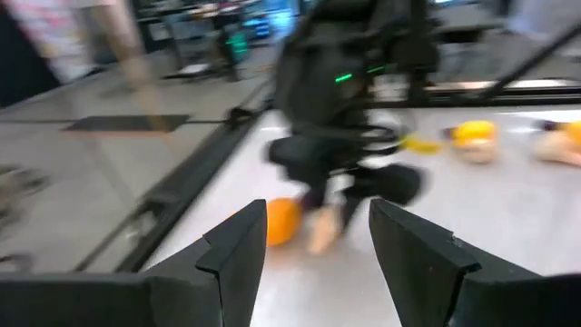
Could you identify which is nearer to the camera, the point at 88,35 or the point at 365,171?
the point at 365,171

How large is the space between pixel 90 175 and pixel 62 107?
7.886 feet

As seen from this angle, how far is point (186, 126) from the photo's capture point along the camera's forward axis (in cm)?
297.8

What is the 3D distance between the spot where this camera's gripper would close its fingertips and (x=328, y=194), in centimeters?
25.8

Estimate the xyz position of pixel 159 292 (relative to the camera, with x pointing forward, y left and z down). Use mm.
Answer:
(39, 18, 17)

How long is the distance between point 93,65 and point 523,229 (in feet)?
19.111

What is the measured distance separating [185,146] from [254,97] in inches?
47.36

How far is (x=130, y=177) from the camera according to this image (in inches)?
89.03

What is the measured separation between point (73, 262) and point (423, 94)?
73.15 inches

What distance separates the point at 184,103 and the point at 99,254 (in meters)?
2.393

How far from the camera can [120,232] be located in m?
1.739

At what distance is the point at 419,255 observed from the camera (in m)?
0.073

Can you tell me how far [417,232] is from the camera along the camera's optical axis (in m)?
0.076

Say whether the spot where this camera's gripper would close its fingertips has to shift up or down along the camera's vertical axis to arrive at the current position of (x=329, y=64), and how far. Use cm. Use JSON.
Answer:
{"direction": "up", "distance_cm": 9.7}

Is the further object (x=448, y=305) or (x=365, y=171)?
(x=365, y=171)

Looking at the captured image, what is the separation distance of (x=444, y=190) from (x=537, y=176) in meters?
0.140

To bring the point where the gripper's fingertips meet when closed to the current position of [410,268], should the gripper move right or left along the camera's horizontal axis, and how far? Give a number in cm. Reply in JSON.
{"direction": "right", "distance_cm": 2.1}

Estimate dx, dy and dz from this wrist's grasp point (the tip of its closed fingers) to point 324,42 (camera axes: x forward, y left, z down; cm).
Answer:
(11.8, -1.4, -11.6)

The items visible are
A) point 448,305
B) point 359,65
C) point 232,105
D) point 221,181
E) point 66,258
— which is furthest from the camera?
point 232,105

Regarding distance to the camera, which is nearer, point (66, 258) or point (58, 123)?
point (66, 258)

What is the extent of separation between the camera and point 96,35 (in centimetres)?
456.9

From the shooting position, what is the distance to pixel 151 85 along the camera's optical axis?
444.5 centimetres

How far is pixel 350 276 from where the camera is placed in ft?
1.056

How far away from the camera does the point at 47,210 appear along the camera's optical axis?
201.6 centimetres

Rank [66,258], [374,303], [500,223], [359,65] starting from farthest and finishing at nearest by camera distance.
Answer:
[66,258]
[500,223]
[374,303]
[359,65]

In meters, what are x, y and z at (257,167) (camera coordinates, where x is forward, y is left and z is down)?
(0.535, 0.064, 0.002)

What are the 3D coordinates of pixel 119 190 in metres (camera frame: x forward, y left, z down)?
(2.129, 1.264, 0.173)
